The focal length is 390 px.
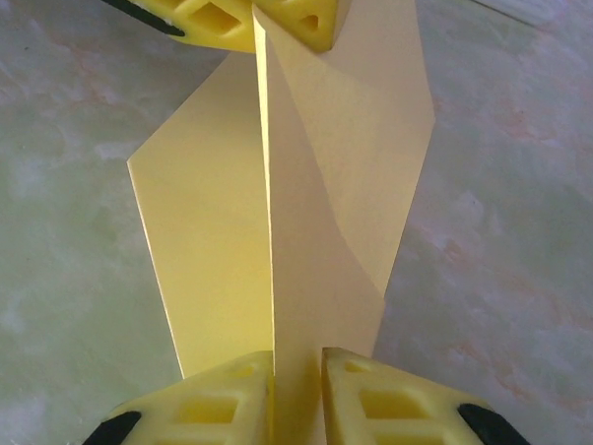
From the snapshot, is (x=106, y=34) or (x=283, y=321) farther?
(x=106, y=34)

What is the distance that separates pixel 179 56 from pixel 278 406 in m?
0.140

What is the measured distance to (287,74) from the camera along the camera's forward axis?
8.1 centimetres

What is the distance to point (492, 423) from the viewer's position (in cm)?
5.9

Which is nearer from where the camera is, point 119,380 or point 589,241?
point 119,380

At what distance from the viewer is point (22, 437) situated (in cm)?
9.4

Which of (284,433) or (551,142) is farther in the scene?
(551,142)

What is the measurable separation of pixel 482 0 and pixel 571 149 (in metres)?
0.111

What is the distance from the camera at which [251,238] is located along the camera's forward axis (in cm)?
13.3

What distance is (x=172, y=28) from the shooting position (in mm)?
93

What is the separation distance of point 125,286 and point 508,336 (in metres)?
0.138

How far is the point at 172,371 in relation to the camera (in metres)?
0.110

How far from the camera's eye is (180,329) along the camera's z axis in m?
0.115

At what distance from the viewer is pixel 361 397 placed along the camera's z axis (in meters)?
0.070

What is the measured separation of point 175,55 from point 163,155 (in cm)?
5.0

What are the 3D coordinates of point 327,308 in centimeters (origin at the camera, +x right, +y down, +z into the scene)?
(0.8, 2.3, 10.2)

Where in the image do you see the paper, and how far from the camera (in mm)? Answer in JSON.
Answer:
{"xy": [309, 278], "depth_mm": 94}

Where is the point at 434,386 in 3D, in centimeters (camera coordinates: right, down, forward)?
(2.6, 3.0, 7.1)
